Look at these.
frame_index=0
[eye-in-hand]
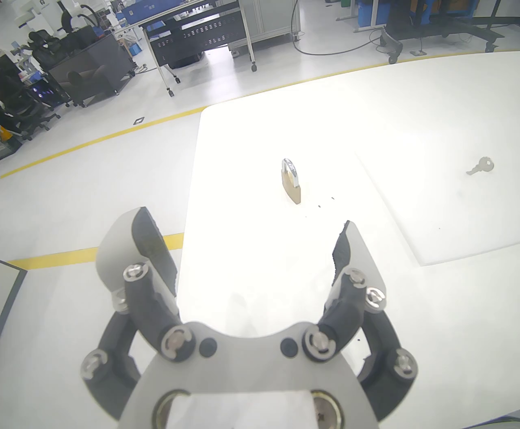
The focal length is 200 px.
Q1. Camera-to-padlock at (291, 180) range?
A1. 25.9 centimeters

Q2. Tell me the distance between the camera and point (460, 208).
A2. 22.5 centimeters

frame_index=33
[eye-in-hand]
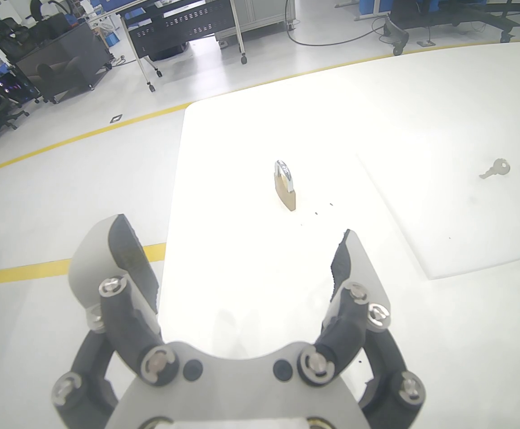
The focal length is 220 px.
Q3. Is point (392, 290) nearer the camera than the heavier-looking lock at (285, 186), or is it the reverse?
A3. point (392, 290)

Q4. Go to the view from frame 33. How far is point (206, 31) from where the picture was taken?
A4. 208.4 centimeters

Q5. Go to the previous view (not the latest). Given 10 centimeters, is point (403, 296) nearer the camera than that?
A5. no

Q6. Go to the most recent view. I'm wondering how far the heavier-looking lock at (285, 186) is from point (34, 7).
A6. 425.3 centimeters

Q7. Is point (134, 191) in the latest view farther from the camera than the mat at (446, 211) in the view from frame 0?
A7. yes

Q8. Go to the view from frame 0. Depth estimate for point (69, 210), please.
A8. 157.5 centimeters

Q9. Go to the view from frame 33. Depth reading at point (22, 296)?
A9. 107.5 centimeters

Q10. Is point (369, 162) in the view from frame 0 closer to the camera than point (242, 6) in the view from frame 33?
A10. yes

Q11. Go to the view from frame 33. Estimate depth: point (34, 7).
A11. 215.5 centimeters

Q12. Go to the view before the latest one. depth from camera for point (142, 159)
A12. 173.1 centimeters

